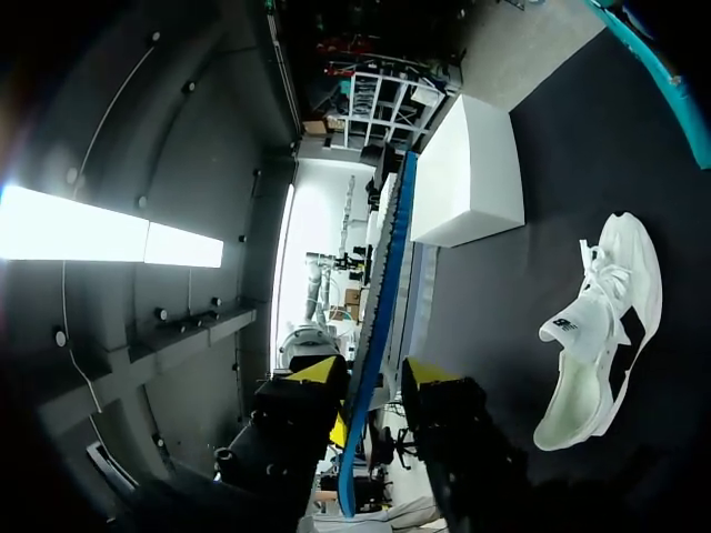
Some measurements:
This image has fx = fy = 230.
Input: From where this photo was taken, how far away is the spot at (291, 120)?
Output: 387.6 cm.
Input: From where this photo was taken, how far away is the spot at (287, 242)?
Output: 456.5 cm.
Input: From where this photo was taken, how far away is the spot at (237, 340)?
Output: 430.1 cm.
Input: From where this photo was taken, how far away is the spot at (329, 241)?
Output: 453.1 cm.
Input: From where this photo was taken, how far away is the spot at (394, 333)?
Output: 137.3 cm.
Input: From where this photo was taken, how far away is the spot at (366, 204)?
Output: 444.4 cm.
